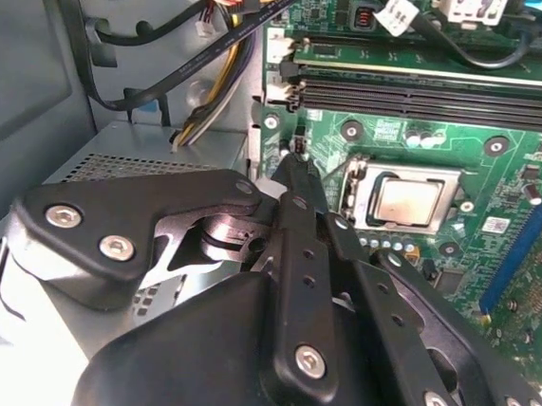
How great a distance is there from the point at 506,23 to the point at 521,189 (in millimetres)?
101

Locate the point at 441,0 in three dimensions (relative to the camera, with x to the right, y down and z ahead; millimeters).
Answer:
(71, -85, 156)

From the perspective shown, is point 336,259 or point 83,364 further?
point 336,259

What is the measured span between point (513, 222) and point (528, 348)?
72 millimetres

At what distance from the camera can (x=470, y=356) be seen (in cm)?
9.2

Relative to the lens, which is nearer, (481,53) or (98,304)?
(98,304)

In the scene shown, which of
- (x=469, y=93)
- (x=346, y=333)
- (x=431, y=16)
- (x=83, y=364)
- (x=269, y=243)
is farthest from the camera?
(x=469, y=93)

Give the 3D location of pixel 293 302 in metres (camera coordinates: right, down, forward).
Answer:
(0.005, 0.020, 0.075)

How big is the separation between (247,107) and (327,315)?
0.163m

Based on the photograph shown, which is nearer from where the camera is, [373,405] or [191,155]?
[373,405]

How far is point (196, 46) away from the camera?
20.1 cm

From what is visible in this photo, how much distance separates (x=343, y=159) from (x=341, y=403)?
16.5cm

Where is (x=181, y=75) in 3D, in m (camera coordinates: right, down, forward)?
(-0.043, -0.062, 0.181)

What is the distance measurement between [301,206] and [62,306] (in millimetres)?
75

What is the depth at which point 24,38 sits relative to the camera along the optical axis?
17.2 centimetres

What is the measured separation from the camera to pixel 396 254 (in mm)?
125

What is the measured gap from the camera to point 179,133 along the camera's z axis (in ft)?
0.703

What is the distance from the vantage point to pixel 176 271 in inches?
4.08

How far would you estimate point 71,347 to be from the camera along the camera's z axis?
64 mm

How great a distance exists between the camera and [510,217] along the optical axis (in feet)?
0.732

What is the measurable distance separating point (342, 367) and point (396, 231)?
7.04 inches

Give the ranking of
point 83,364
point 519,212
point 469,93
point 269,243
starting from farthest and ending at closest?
point 519,212, point 469,93, point 269,243, point 83,364

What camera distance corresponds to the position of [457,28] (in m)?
0.168
